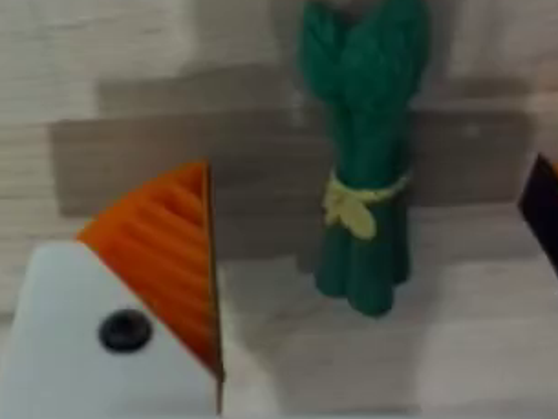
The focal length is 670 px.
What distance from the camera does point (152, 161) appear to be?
0.501ft

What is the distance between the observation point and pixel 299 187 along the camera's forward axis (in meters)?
0.162

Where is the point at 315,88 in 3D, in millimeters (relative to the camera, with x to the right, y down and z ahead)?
(7, -25, 140)

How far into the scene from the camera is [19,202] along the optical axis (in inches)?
6.08

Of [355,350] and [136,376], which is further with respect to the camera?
[355,350]

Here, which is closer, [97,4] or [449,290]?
[97,4]

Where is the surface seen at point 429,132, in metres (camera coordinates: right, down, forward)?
(0.034, -0.018, 0.158)

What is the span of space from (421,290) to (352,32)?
0.258 feet

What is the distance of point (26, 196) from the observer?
154mm

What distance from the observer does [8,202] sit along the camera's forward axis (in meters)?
0.154

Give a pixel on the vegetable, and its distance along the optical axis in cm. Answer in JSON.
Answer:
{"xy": [364, 156], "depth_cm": 14.6}

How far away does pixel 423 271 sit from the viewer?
17.9cm

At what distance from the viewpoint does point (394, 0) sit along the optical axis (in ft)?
0.434

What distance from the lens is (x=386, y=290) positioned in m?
0.163

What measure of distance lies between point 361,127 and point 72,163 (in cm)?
6.6

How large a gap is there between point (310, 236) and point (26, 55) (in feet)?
0.262

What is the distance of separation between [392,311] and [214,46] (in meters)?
0.089

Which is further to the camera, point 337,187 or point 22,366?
point 337,187
